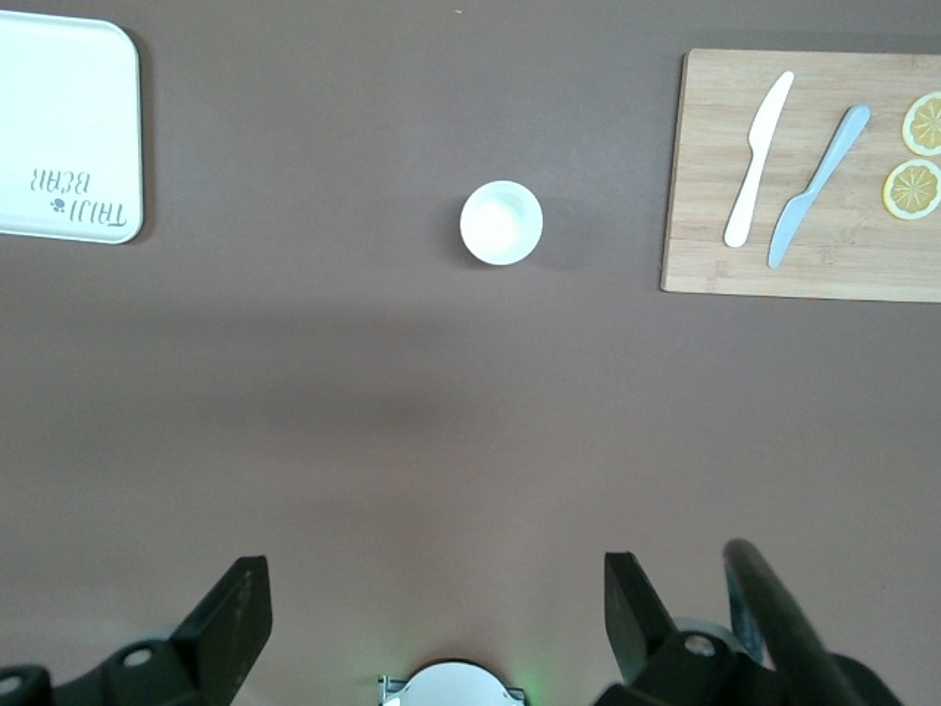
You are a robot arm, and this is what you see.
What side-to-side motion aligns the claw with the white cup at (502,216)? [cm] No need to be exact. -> 4 centimeters right
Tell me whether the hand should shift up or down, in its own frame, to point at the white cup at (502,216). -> up
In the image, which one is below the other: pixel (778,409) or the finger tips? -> the finger tips
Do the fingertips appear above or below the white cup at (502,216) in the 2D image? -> below
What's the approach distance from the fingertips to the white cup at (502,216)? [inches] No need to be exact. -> 16 inches
